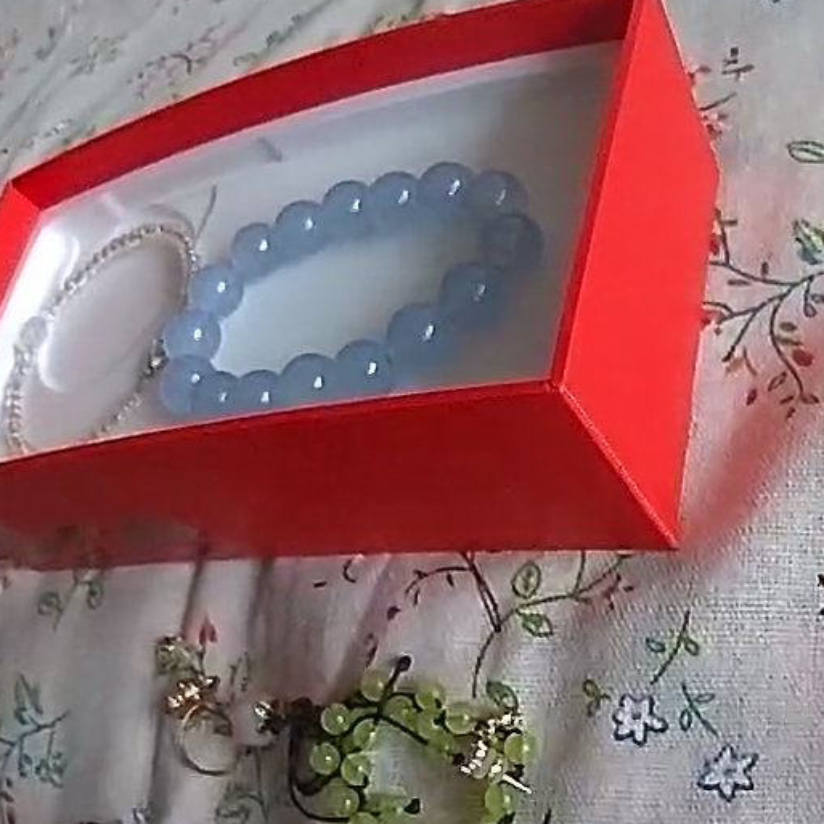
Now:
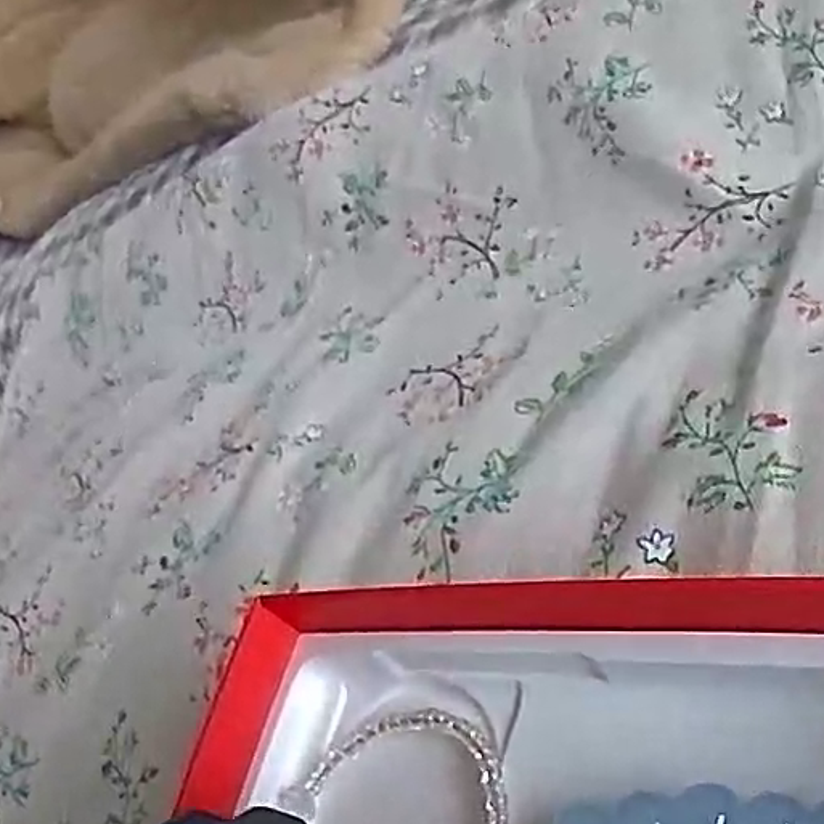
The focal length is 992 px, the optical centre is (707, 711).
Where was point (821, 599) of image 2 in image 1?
[435, 37]
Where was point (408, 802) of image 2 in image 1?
[124, 294]
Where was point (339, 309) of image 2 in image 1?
[87, 39]
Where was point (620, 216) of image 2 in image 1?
out of view
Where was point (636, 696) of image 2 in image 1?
[303, 160]
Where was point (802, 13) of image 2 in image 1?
out of view
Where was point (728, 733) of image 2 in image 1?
[369, 158]
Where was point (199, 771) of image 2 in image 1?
out of view
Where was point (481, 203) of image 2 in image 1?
out of view
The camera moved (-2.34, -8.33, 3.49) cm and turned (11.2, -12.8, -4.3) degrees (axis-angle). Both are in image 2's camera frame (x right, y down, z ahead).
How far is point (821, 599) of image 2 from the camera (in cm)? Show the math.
In image 1: (435, 37)
Lens distortion: too large to triangulate
Depth by eye ≈ 15.0 cm
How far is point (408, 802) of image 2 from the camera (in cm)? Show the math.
In image 1: (124, 294)
Lens distortion: too large to triangulate
Depth by eye ≈ 19.5 cm
